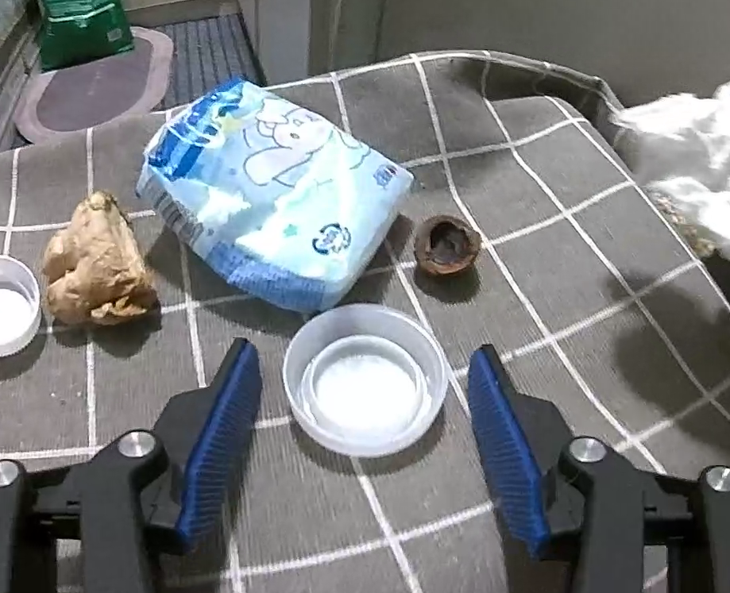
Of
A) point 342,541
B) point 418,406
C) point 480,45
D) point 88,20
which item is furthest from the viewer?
point 88,20

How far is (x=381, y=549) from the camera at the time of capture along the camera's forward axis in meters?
0.09

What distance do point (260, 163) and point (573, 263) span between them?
106 millimetres

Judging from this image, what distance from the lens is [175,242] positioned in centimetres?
15.0

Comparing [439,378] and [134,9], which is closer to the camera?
[439,378]

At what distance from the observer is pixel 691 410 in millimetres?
112

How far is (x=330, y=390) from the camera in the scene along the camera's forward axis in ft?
0.41

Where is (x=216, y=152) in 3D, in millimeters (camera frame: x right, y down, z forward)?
(-45, -42, 137)

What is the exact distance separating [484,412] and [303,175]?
83mm

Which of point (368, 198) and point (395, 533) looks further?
point (368, 198)

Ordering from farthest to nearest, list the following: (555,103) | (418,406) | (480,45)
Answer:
(480,45) > (555,103) > (418,406)

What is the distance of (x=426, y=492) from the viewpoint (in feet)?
0.34

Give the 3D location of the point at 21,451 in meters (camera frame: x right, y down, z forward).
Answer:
(-0.090, 0.045, 0.101)

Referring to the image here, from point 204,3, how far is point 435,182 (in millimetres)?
1360

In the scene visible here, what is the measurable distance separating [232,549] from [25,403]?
0.237ft

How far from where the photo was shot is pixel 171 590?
3.15 inches

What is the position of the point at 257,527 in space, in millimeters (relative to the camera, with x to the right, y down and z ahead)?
(-23, 51, 96)

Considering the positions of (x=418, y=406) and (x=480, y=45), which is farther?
(x=480, y=45)

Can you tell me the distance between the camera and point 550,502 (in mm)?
71

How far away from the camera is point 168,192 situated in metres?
0.13

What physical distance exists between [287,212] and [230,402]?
0.06 meters

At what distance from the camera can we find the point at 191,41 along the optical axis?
1.11m

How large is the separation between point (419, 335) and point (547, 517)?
6.6cm
